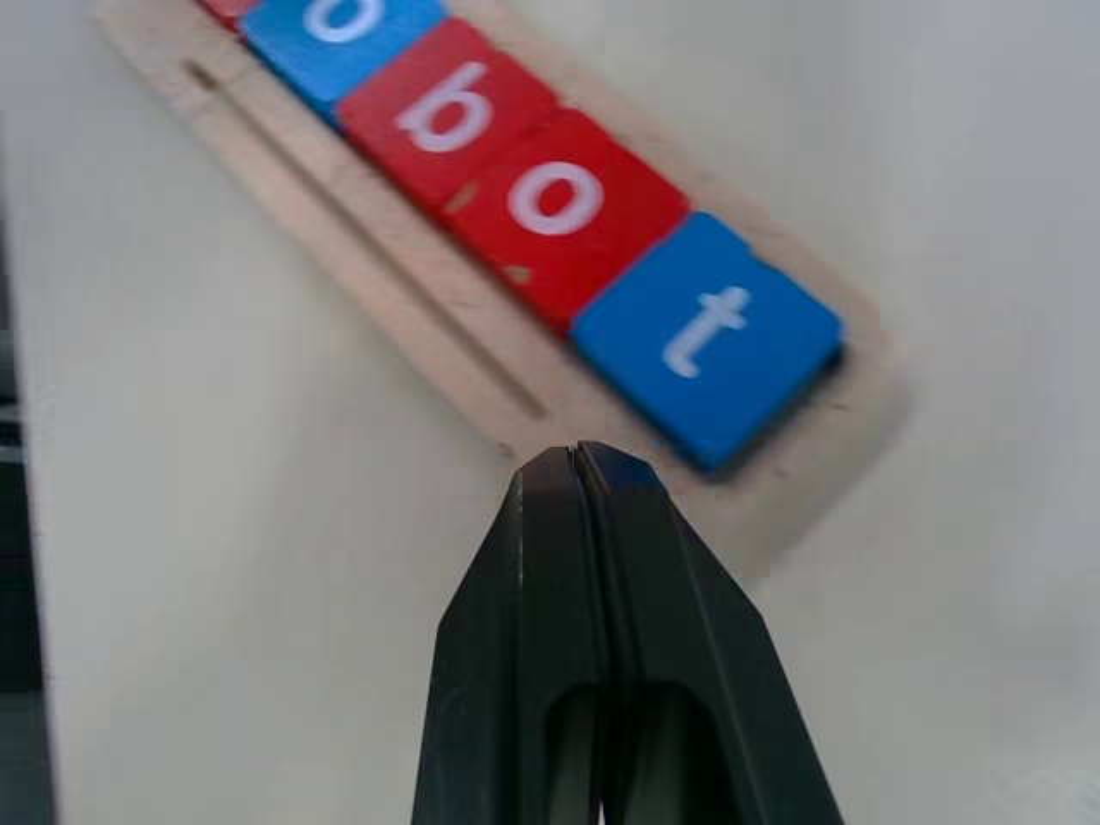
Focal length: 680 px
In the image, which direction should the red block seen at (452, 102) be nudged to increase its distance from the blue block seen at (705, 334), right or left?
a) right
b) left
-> b) left
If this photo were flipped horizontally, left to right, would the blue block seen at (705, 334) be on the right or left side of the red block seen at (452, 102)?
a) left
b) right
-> a) left
